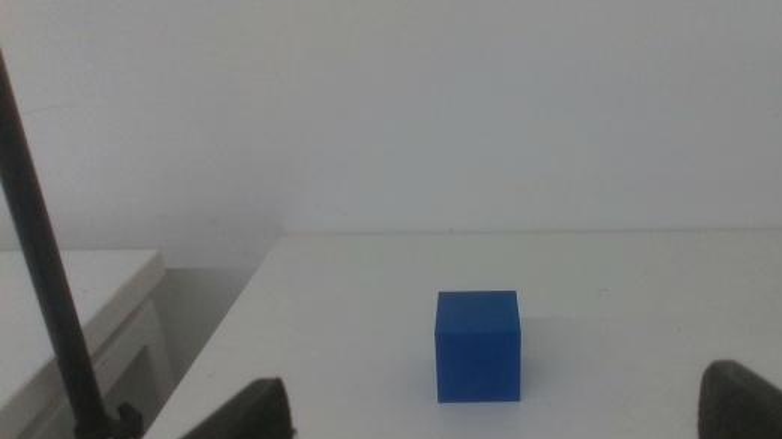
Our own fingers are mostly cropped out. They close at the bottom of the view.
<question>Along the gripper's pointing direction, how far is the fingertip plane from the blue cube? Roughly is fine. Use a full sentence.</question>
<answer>To be level with the blue cube, the gripper must still advance 25 centimeters.</answer>
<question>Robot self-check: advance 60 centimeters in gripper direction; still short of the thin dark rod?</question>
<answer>No.</answer>
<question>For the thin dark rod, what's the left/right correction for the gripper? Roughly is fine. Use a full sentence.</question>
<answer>I need to move sideways to line up with the thin dark rod, and the move is 27 centimeters left.</answer>
